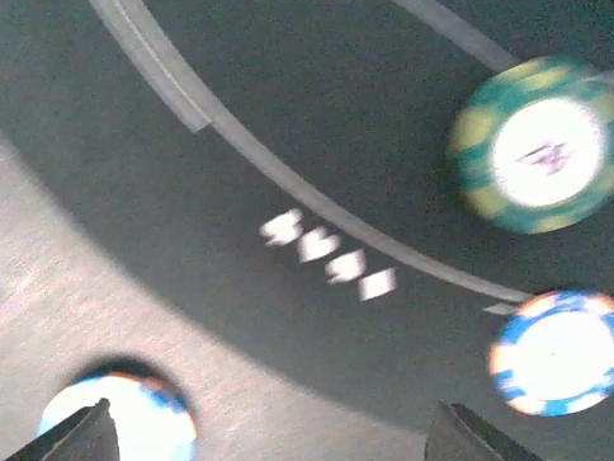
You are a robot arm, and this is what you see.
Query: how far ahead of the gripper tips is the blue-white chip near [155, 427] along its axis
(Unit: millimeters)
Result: Approx. 43 mm.
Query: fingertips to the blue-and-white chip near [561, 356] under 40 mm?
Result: No.
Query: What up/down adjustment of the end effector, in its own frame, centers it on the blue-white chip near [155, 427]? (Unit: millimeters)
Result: 43 mm down.
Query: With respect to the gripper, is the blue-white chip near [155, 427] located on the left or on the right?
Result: Left.
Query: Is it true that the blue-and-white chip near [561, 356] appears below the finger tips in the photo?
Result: No.
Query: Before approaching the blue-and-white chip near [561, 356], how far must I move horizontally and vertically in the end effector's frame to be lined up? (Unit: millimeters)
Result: 88 mm to the right and 20 mm down.
